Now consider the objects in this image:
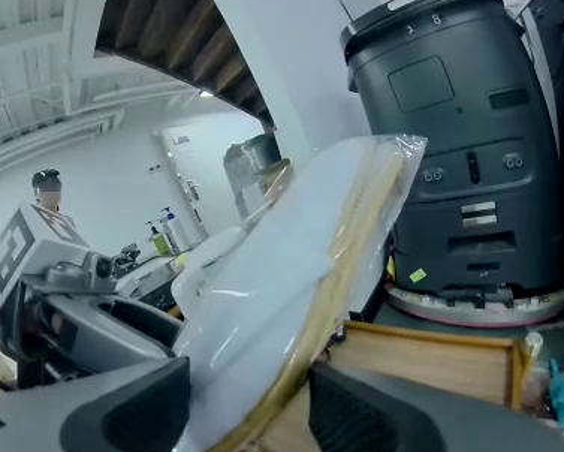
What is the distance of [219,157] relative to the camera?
3518 mm

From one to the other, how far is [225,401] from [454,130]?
0.72 metres

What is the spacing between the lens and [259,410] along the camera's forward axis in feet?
0.24

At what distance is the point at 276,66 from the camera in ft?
2.03

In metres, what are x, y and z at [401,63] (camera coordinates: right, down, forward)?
(0.324, -0.439, 0.523)

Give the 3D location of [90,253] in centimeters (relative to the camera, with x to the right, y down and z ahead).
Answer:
(-17.2, 2.1, 16.2)

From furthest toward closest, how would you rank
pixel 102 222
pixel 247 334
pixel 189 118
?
pixel 189 118
pixel 102 222
pixel 247 334

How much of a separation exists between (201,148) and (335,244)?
3.69 meters

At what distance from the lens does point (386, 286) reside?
2.814ft

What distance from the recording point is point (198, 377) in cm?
8.4

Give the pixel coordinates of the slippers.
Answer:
(286, 268)

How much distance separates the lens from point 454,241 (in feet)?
2.00

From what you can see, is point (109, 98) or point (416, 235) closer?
point (416, 235)

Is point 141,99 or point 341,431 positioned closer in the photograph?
point 341,431

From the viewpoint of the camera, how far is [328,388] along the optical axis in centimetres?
6.9

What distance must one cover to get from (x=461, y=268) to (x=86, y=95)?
3336mm

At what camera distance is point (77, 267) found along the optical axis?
0.14 metres

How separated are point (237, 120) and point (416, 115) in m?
3.80
